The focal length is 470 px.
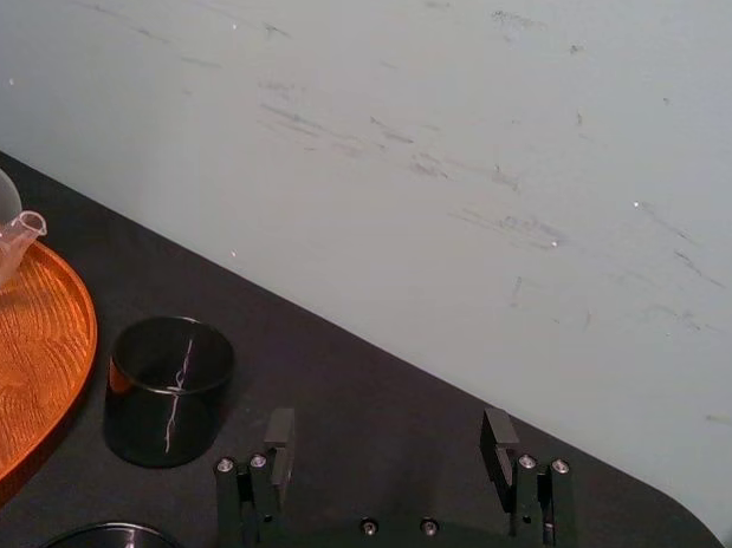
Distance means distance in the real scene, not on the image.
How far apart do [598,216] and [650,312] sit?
0.087 meters

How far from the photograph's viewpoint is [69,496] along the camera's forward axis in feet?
0.747

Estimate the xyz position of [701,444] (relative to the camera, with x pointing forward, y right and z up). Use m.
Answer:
(0.375, 0.278, -0.142)

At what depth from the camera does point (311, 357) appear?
0.387 meters

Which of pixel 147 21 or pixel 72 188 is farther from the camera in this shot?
pixel 72 188

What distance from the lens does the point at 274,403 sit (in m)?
0.327

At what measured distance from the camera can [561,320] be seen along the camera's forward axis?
14.97 inches

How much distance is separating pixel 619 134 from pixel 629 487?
286mm

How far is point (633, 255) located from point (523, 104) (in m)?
0.141

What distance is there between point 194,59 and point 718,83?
0.403 metres

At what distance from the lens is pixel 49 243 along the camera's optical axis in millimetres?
402

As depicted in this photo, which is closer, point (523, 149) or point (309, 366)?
point (523, 149)

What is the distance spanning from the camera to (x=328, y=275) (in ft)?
1.434

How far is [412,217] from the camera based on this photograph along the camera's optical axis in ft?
1.291

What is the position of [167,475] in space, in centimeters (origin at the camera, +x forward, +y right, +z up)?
(25.4, -10.9, -11.1)

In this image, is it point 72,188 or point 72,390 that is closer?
point 72,390

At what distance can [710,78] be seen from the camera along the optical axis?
30.0 centimetres

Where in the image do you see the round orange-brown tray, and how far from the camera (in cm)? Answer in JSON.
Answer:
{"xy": [40, 348], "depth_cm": 29.5}
